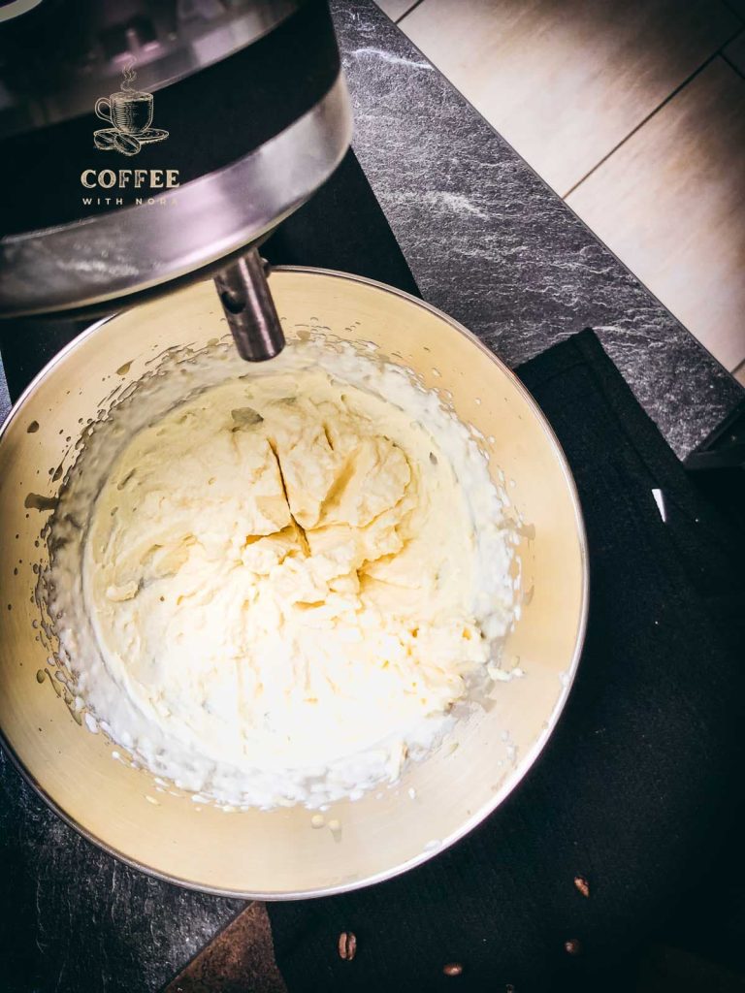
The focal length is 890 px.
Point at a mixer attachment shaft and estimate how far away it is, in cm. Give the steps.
Position in the image: (250, 307)
Opposite edges: (238, 259), (263, 361)
Size in the image = sqrt((263 - 238)^2 + (361 - 259)^2) = 105 px
Actual size ≈ 4.0 cm
Distance = focal length * actual size / size in the image = 890 * 4.0 / 105 = 33.9 cm
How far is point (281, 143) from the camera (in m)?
0.267
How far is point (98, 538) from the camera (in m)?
0.485
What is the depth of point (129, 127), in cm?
25.8
